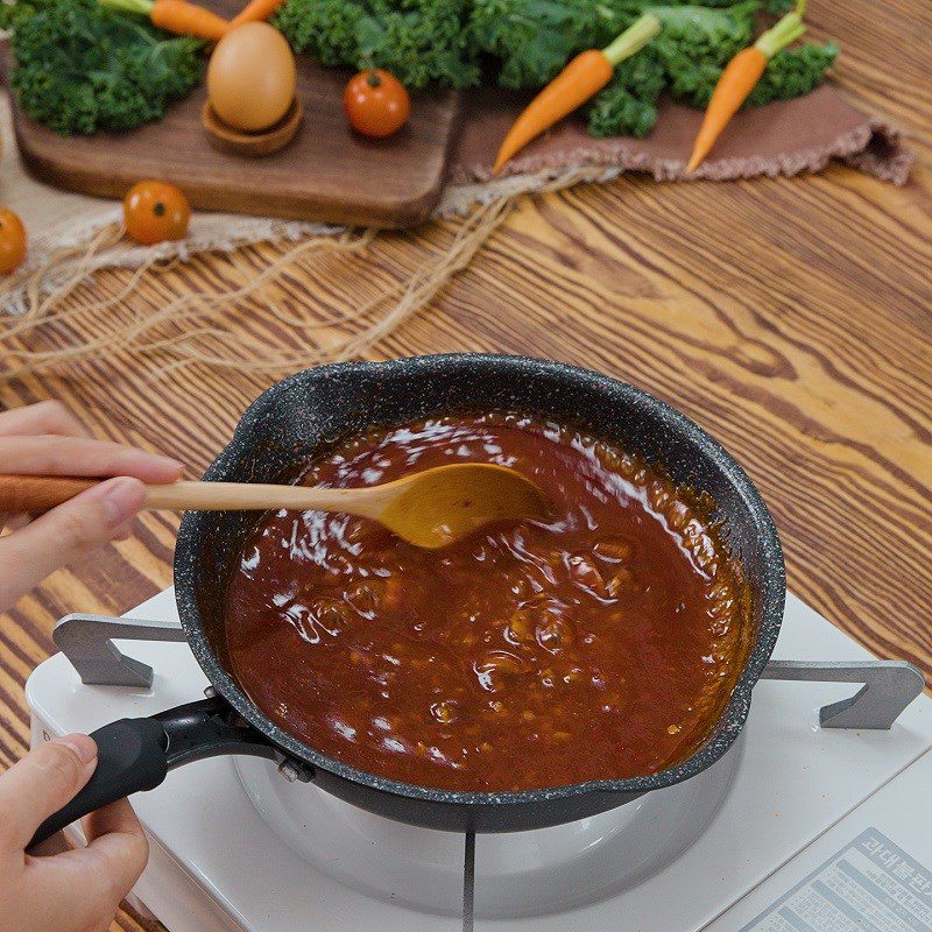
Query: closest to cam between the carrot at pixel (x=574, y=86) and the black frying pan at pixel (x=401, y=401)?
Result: The black frying pan
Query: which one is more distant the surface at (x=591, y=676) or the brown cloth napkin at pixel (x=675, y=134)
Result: The brown cloth napkin at pixel (x=675, y=134)
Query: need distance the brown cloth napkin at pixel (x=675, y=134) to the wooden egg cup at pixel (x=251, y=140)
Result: 238mm
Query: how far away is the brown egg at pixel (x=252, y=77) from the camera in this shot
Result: 995mm
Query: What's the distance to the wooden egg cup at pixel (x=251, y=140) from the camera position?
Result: 1012mm
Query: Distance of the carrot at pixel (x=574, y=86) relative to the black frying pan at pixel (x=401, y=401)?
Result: 331mm
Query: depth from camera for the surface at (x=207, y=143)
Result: 1026mm
